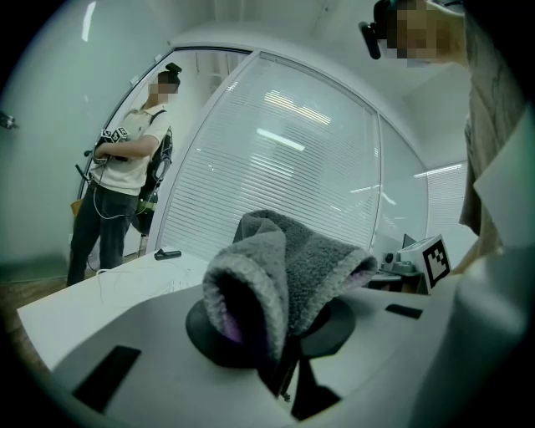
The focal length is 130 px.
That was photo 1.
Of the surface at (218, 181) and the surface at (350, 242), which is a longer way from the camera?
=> The surface at (350, 242)
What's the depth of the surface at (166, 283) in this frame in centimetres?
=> 28.3 cm
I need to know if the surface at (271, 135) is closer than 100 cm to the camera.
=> Yes
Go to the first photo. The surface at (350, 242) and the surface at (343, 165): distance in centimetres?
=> 49.4 cm
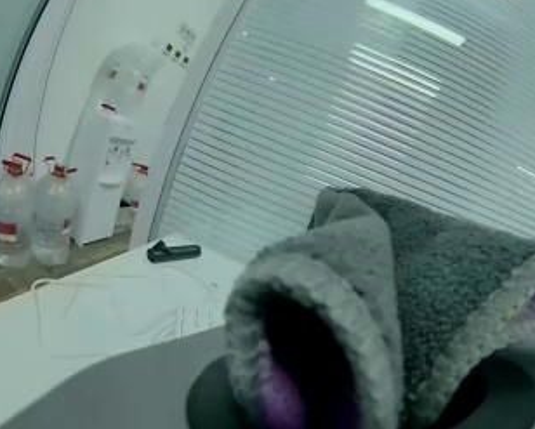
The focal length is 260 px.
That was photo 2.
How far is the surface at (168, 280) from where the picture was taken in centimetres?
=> 49.7 cm
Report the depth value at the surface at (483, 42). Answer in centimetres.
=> 44.3 cm
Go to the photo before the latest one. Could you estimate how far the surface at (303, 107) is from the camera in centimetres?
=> 69.6 cm
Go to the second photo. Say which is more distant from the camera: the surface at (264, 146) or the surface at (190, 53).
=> The surface at (190, 53)
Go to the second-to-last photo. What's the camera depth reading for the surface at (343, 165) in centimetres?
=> 72.4 cm
